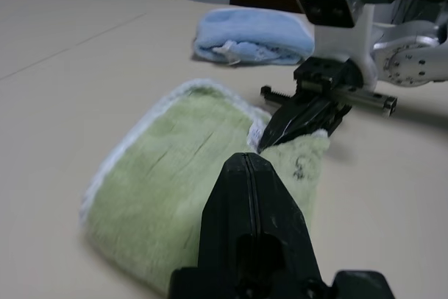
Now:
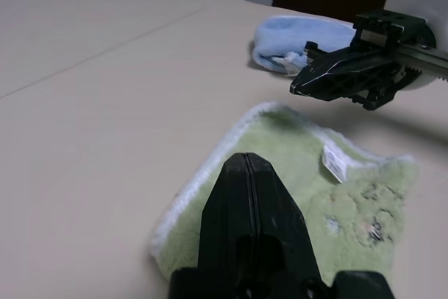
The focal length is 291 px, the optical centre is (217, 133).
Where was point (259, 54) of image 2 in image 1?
[199, 46]
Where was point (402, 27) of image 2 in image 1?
moved
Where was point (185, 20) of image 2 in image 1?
[130, 23]
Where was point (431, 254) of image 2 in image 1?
[352, 202]
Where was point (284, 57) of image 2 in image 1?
[222, 45]
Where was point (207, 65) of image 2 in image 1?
[151, 62]
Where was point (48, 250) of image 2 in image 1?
out of view
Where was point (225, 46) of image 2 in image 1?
[169, 42]
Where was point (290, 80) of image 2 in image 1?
[230, 68]
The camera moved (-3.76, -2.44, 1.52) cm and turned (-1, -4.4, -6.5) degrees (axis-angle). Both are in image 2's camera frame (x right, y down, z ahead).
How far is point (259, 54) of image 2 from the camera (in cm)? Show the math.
Match in image 1: (199, 46)
Lens distortion: small
Without the rotation = (199, 46) rotated by (1, 4.4, 6.5) degrees = (232, 40)
Disparity in x = 232 - 259 = -27 px
Pixels from centre = 232 - 217 = 15 px
Depth = (focal length * move right - pixels from centre * move ahead) / disparity = (291 * (-3.76) - 15 * 1.52) / (-27) = (-1094.16 - 22.8) / (-27) = -1116.96 / (-27) = 41.4 cm
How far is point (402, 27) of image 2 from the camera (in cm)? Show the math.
Match in image 1: it moved, so can't triangulate
Depth ~ 19.9 cm
